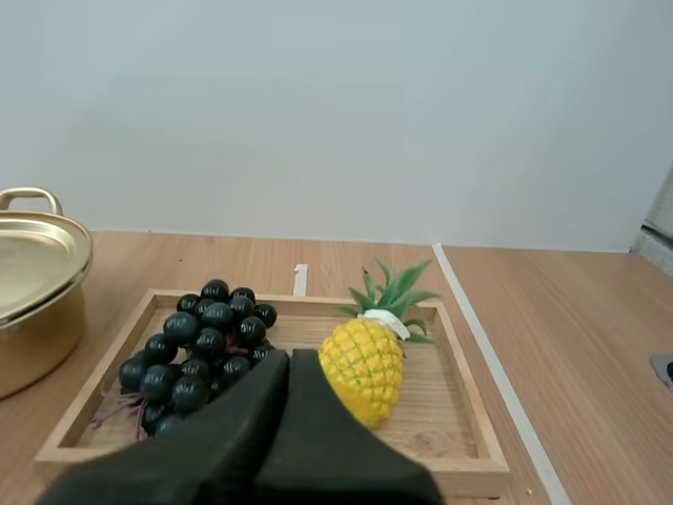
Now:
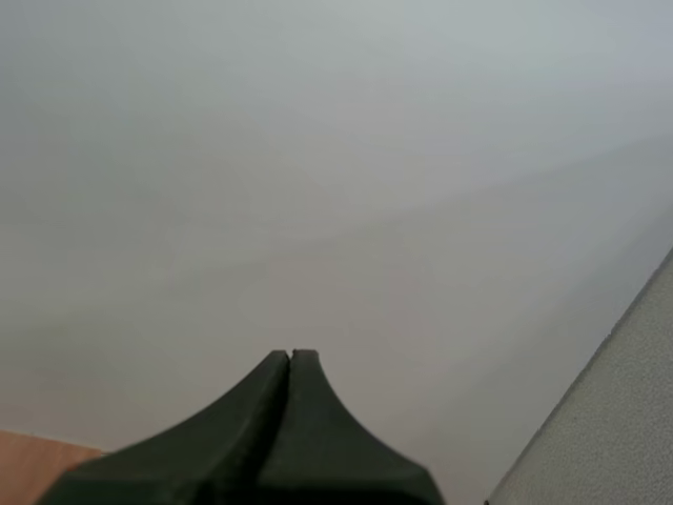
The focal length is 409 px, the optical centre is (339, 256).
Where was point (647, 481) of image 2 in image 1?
out of view
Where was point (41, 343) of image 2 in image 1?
[127, 110]
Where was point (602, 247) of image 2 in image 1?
out of view
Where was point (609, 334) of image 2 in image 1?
out of view
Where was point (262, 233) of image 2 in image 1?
out of view
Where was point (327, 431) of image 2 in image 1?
on the gripper
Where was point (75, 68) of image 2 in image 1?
out of view
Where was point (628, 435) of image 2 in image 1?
out of view
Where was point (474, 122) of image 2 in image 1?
out of view
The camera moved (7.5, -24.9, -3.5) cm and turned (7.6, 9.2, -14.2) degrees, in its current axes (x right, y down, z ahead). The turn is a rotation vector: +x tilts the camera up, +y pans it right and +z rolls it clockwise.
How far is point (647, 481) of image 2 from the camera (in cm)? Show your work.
In image 1: out of view, so can't triangulate
Estimated depth ≈ 41.0 cm
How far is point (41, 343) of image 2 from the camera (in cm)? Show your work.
In image 1: (127, 110)
Lens distortion: small
Without the rotation = (127, 110) rotated by (-7.6, -9.2, 14.2) degrees = (89, 101)
Disparity in y = 101 - 343 = -242 px
Pixels from centre = 101 - 256 = -155 px
Depth = (focal length × move down - pixels from centre × move ahead) / disparity = (409 × (-24.9) - (-155) × (-3.5)) / (-242) = (-10184.1 - 542.5) / (-242) = -10726.6 / (-242) = 44.3 cm
